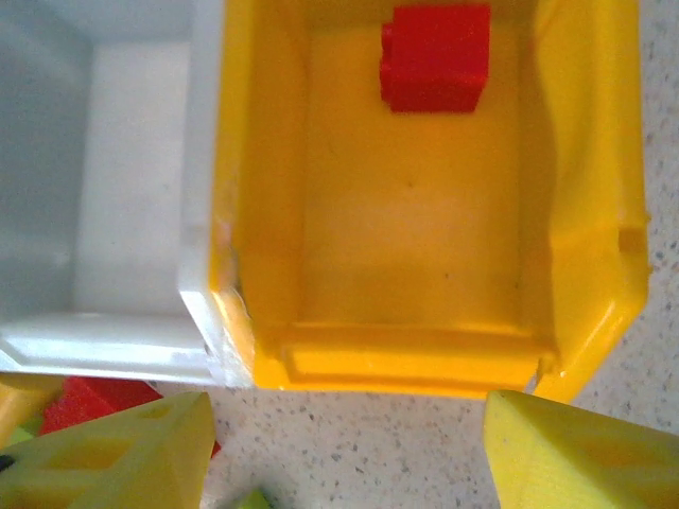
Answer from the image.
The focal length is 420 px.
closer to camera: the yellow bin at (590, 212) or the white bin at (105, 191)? the yellow bin
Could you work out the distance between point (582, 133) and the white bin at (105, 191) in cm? roughly 21.6 cm
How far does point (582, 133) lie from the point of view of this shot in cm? roughly 12.5 cm
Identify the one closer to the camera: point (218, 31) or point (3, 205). point (218, 31)
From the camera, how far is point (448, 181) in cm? roughly 19.0 cm
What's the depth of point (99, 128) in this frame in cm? roughly 21.8 cm
